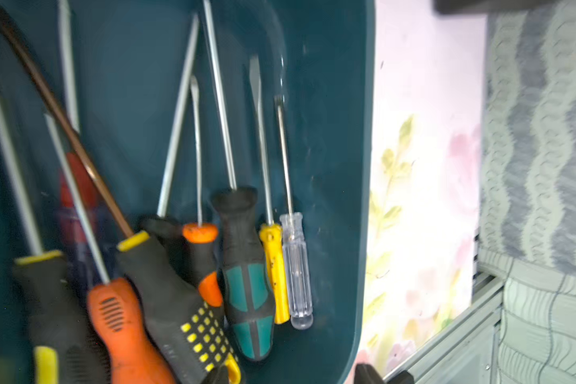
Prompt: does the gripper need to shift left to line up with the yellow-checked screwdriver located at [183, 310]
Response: Yes.

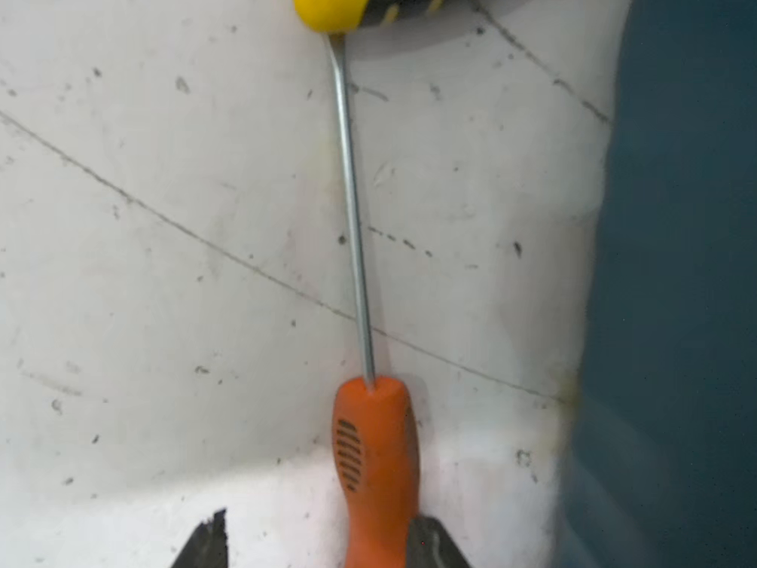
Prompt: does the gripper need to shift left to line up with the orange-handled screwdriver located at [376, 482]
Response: No.

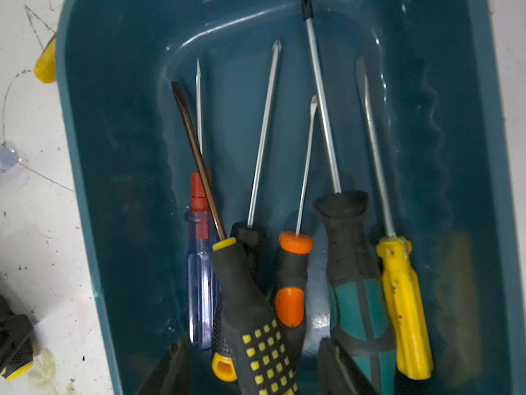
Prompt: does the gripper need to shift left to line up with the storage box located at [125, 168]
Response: Yes.

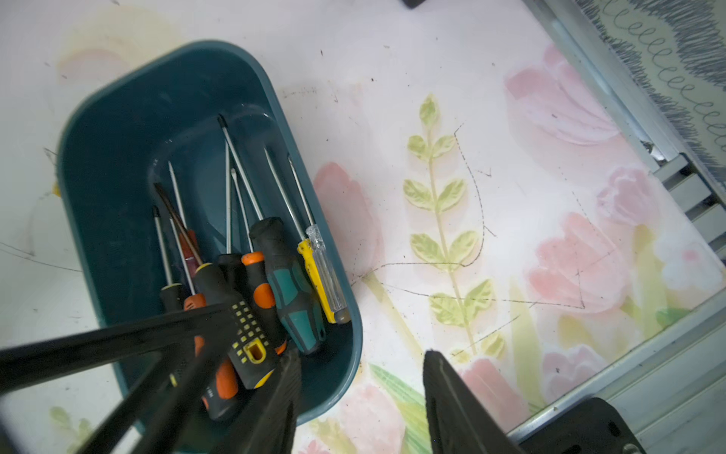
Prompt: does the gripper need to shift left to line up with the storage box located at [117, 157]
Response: Yes.

